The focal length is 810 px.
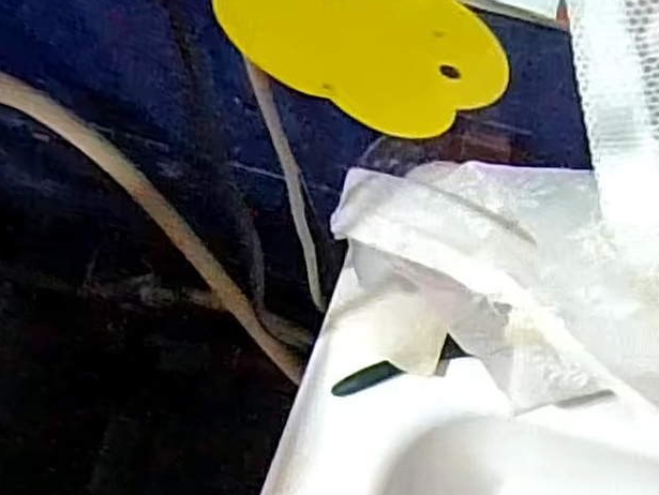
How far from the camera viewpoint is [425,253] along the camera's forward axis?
454 mm

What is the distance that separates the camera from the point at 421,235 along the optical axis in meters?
0.454

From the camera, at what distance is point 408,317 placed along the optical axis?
21.65 inches

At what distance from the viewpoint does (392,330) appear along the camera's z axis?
1.818 feet

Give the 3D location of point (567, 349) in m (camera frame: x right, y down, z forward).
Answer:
(0.127, 0.054, 0.415)

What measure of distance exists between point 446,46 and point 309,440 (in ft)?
1.266

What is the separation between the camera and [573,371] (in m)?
0.415

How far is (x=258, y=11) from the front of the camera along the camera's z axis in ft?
0.770

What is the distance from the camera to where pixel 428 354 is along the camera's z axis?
1.777 feet

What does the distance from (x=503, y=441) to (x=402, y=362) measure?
157 millimetres

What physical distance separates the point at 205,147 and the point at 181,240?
8.2 cm

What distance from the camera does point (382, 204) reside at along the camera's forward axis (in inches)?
18.19

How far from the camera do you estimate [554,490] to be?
0.626 meters

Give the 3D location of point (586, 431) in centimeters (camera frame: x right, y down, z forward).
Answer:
(17.4, 12.4, 52.0)

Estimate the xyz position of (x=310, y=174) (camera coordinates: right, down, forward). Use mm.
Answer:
(-13, -55, 647)
